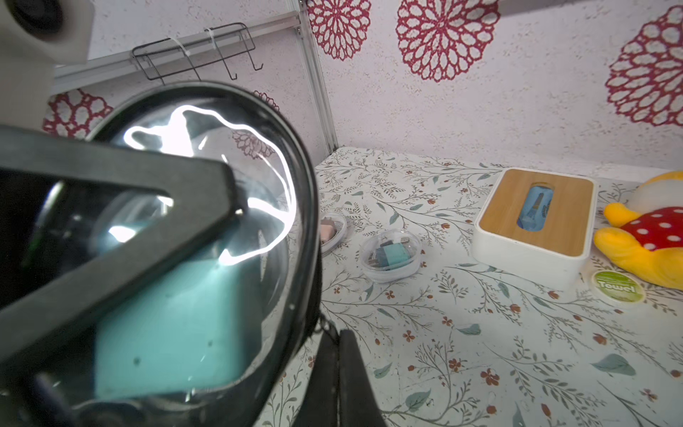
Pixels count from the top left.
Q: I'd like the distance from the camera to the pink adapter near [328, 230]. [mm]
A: 473 mm
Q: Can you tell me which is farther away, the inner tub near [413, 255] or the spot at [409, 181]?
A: The spot at [409, 181]
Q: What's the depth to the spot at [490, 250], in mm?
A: 351 mm
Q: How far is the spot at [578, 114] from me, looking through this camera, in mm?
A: 454 mm
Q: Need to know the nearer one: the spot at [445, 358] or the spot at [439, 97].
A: The spot at [445, 358]
